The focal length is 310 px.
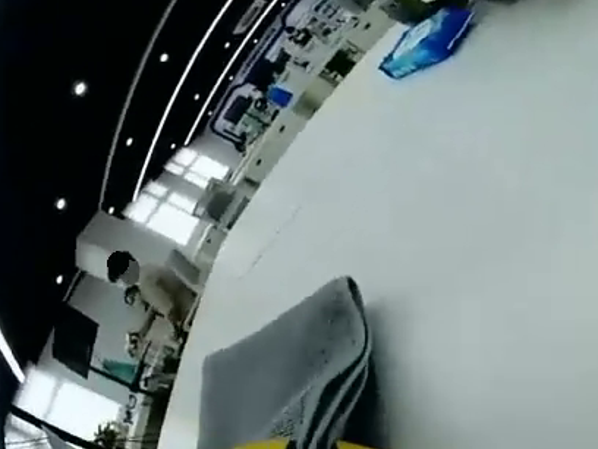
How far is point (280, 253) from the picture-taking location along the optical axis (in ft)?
1.657

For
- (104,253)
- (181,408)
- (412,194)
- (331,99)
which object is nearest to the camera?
(412,194)

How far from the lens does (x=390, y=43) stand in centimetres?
70.1

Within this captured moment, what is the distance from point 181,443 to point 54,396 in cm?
399.7

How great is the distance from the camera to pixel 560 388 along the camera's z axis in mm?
77

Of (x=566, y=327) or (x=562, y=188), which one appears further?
(x=562, y=188)

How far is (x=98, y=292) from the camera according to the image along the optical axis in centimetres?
394.1

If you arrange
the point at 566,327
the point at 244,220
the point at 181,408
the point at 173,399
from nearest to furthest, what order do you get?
the point at 566,327, the point at 181,408, the point at 173,399, the point at 244,220

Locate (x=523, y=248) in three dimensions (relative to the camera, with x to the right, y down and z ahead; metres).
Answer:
(0.118, 0.006, 0.132)

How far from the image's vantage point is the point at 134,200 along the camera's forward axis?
5022 mm

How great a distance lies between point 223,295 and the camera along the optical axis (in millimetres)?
766

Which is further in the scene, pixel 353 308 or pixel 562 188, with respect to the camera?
pixel 353 308

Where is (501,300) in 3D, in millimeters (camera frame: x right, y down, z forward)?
(103, 33, 129)

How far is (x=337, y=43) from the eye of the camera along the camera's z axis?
254.5cm

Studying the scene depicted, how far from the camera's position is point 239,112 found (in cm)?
544.9

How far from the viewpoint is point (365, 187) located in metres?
0.353

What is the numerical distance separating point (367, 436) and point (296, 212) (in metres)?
0.432

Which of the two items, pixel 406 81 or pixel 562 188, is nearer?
pixel 562 188

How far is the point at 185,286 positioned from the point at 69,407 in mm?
2799

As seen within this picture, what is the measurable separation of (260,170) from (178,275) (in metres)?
1.221

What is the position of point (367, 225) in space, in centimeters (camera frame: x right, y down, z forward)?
(6.7, 0.0, 30.1)

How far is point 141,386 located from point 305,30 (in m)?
6.076

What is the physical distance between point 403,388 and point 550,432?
0.093 meters
